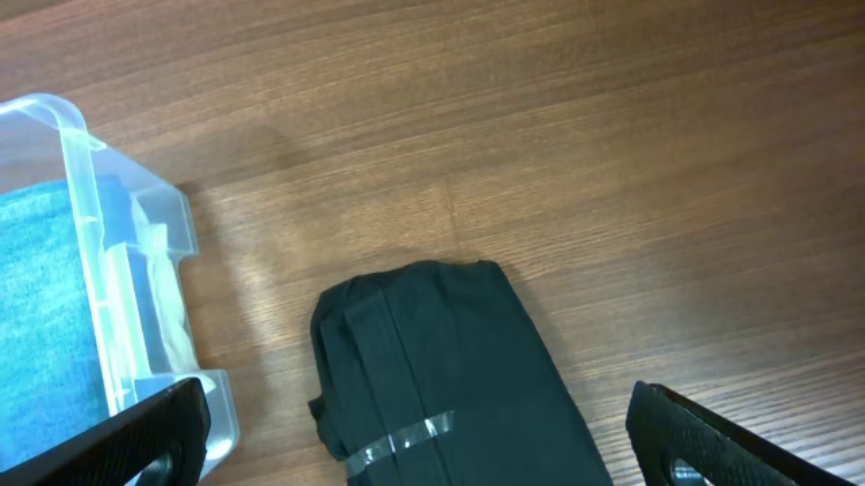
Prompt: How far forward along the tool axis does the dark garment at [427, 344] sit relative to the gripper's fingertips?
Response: 18.5 cm.

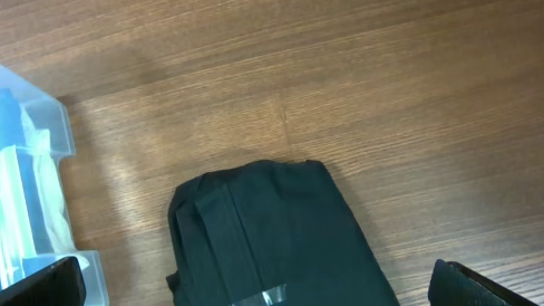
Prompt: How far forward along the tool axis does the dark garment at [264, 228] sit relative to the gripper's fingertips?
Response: 18.5 cm.

